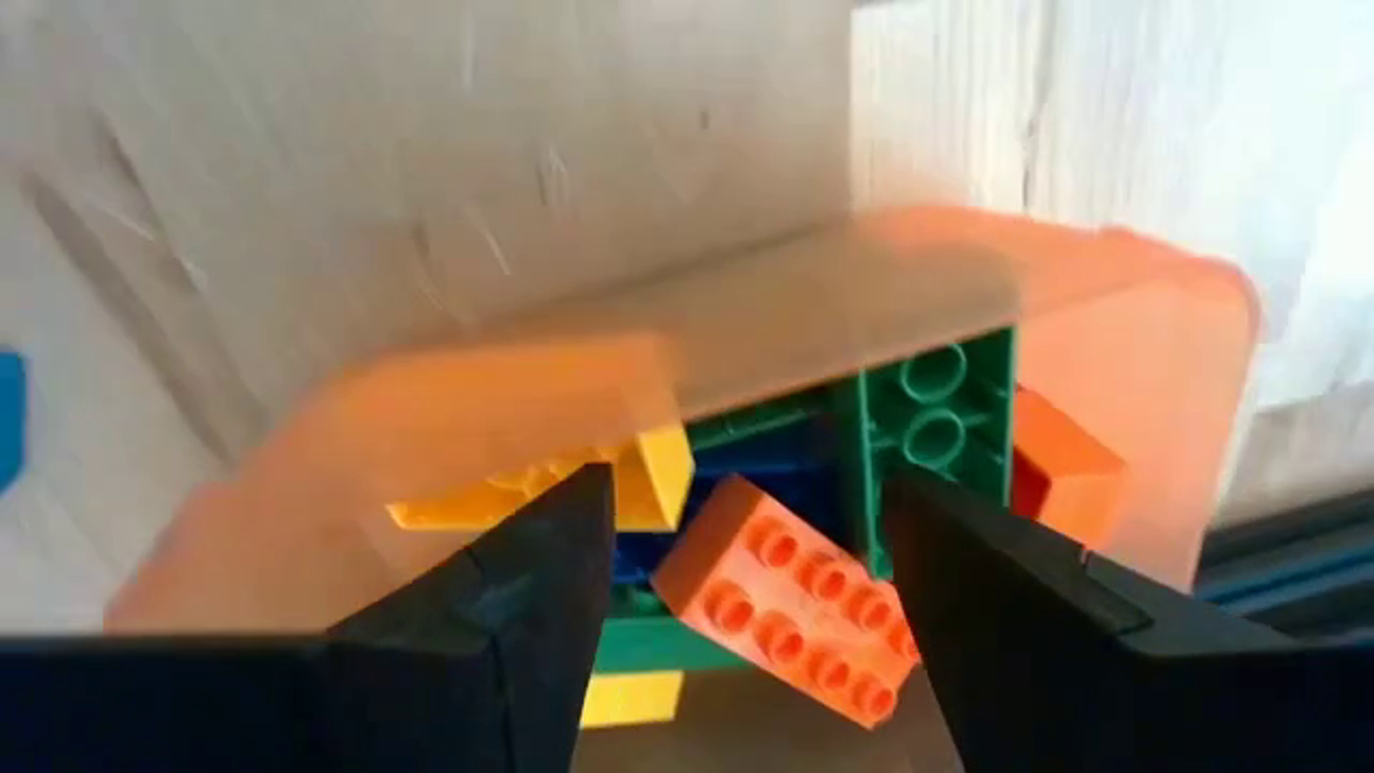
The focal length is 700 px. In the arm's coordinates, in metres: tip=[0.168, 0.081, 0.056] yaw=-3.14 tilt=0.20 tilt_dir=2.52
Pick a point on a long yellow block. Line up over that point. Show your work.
Long yellow block: pixel (651, 464)
Spot straight below the gripper: (683, 337)
Offset right in the picture ~ -0.014 m
Offset up in the picture ~ -0.004 m
Picture right, in the arm's axes = (cos(yaw), sin(yaw)) = (cos(-3.14), sin(-3.14)) = (-1.000, -0.002)
Picture up, in the arm's axes = (-sin(yaw), cos(yaw)) = (0.002, -1.000)
Move = offset right * picture right + offset up * picture up = -0.014 * (-1.000, -0.002) + (-0.004) * (0.002, -1.000) = (0.014, 0.004) m
Goal = tip + move = (0.168, 0.081) + (0.014, 0.004) = (0.182, 0.085) m
Length of the move = sqrt(0.014**2 + 0.004**2) = 0.015 m
Lined up already (within 0.02 m)? 0.015 < 0.02, so yes
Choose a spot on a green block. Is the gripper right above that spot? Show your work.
Green block: pixel (924, 409)
Spot straight below the gripper: (683, 337)
Offset right in the picture ~ 0.040 m
Offset up in the picture ~ 0.000 m
Picture right, in the arm's axes = (cos(yaw), sin(yaw)) = (cos(-3.14), sin(-3.14)) = (-1.000, -0.002)
Picture up, in the arm's axes = (-sin(yaw), cos(yaw)) = (0.002, -1.000)
Move = offset right * picture right + offset up * picture up = 0.040 * (-1.000, -0.002) + 0.000 * (0.002, -1.000) = (-0.040, 0.000) m
Goal = tip + move = (0.168, 0.081) + (-0.040, 0.000) = (0.128, 0.081) m
Length of the move = sqrt((-0.040)**2 + 0.000**2) = 0.040 m
Lined up (within 0.02 m)? 0.040 >= 0.02, so no
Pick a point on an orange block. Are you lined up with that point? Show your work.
Orange block: pixel (761, 582)
Spot straight below the gripper: (683, 337)
Offset right in the picture ~ 0.009 m
Offset up in the picture ~ -0.038 m
Picture right, in the arm's axes = (cos(yaw), sin(yaw)) = (cos(-3.14), sin(-3.14)) = (-1.000, -0.002)
Picture up, in the arm's axes = (-sin(yaw), cos(yaw)) = (0.002, -1.000)
Move = offset right * picture right + offset up * picture up = 0.009 * (-1.000, -0.002) + (-0.038) * (0.002, -1.000) = (-0.009, 0.038) m
Goal = tip + move = (0.168, 0.081) + (-0.009, 0.038) = (0.159, 0.119) m
Length of the move = sqrt((-0.009)**2 + 0.038**2) = 0.039 m
Lined up (within 0.02 m)? 0.039 >= 0.02, so no
